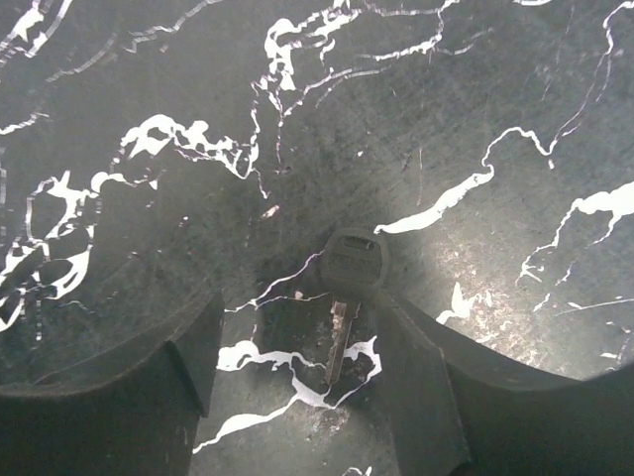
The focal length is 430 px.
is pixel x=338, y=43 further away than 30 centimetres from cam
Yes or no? no
